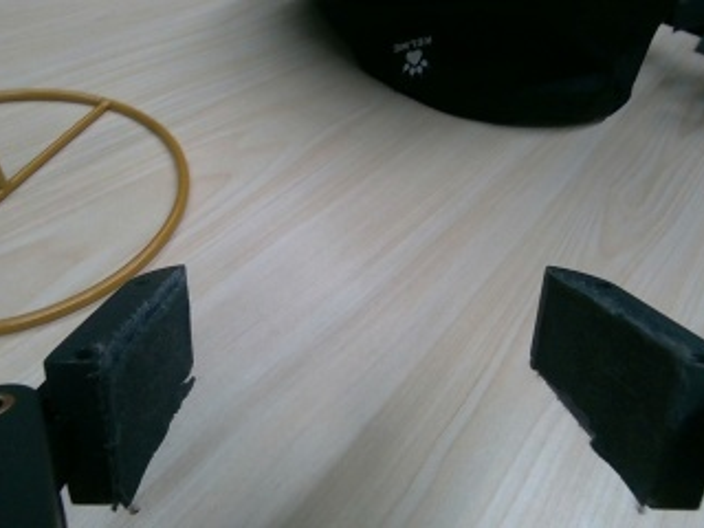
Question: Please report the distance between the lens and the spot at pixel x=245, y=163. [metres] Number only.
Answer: 0.248

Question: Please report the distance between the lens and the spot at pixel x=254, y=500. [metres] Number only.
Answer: 0.145

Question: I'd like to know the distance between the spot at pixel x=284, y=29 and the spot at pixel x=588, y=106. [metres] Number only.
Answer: 0.216

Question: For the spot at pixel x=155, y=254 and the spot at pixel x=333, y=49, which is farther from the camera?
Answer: spot at pixel x=333, y=49

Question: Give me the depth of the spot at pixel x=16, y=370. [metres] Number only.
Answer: 0.158

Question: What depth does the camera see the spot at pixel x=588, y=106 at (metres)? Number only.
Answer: 0.314

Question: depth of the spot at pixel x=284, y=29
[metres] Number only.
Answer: 0.350

